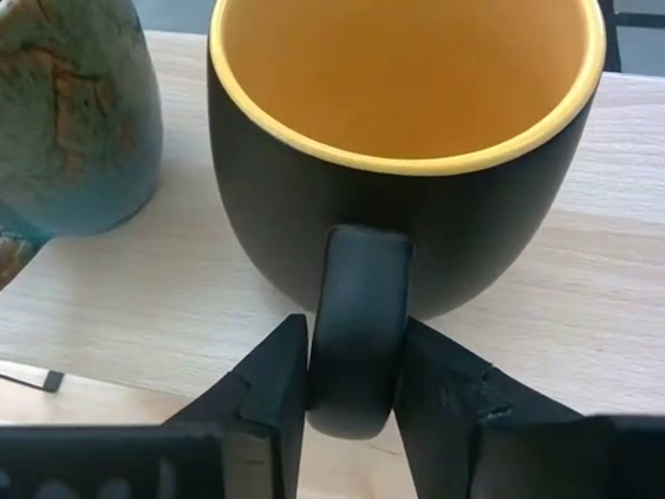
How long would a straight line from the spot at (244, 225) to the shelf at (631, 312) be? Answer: 16.0 cm
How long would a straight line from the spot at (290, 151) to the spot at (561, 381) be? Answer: 14.4 cm
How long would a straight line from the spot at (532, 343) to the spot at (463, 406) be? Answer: 13.2 cm
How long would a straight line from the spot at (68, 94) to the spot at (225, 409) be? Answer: 10.9 cm
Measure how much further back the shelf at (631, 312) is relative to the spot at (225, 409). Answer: 12.6 cm
